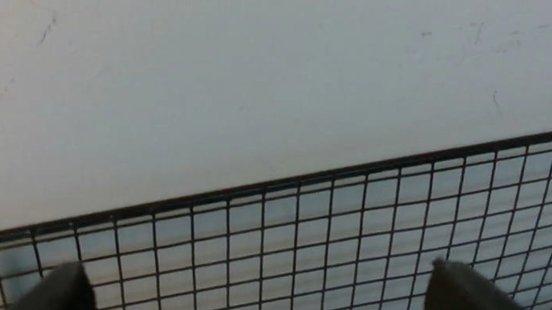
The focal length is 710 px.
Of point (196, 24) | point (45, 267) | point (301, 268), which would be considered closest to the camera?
point (196, 24)

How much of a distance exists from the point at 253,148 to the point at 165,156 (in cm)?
3.1

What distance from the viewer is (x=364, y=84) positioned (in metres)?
0.25

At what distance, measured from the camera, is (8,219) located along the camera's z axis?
0.23 m

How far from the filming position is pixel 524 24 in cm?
25.3

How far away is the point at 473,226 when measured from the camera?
0.32 metres

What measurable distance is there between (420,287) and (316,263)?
6.2 cm

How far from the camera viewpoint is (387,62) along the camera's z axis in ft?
0.80

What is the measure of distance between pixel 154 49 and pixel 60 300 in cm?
12.8

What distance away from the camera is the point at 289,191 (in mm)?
268

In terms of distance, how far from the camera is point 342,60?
0.24 meters

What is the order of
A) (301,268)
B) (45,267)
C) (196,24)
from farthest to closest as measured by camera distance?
(301,268) > (45,267) > (196,24)

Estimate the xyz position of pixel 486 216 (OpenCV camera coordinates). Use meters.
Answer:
(0.090, 0.026, 0.311)

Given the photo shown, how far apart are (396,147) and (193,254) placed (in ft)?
0.29

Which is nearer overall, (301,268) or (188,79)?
(188,79)

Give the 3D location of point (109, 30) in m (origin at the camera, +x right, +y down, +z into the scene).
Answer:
(-0.049, -0.037, 0.206)

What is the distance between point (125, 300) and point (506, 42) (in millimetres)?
174

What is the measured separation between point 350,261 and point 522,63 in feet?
0.35

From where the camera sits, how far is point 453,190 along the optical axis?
296mm

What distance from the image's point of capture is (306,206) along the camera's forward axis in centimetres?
27.7

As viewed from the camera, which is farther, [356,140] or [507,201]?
[507,201]

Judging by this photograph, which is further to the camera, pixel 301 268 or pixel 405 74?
pixel 301 268

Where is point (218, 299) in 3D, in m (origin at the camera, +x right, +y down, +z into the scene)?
(-0.024, 0.060, 0.297)
